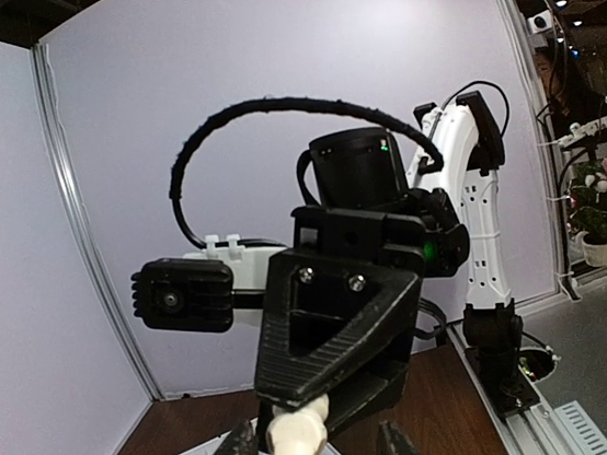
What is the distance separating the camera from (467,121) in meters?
0.398

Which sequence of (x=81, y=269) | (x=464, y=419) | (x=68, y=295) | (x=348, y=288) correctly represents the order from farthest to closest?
(x=81, y=269) > (x=68, y=295) > (x=464, y=419) > (x=348, y=288)

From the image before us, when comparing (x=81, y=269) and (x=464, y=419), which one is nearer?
(x=464, y=419)

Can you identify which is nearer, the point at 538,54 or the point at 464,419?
the point at 464,419

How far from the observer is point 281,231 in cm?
73.0

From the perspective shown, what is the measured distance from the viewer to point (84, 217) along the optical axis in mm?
783

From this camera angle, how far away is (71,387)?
0.597 meters

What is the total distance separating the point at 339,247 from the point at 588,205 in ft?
2.638

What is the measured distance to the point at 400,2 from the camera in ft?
2.028

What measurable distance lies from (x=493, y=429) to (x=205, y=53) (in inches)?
32.99

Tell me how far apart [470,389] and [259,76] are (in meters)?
0.686

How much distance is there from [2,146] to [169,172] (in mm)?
389

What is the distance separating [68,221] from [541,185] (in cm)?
105.8

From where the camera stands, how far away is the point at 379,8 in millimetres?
626

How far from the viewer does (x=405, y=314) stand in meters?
0.131

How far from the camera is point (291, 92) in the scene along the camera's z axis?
68.0 cm

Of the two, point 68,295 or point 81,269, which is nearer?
point 68,295

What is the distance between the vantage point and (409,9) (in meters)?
0.619

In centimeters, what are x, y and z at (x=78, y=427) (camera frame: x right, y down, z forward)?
(-45.2, 38.8, 56.4)

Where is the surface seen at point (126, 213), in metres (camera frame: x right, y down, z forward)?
(-0.400, -0.034, 0.770)

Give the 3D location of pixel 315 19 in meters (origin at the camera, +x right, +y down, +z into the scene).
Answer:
(0.020, -0.409, 0.646)

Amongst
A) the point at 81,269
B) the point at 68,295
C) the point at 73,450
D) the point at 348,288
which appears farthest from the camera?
the point at 81,269

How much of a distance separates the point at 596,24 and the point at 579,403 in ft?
12.562
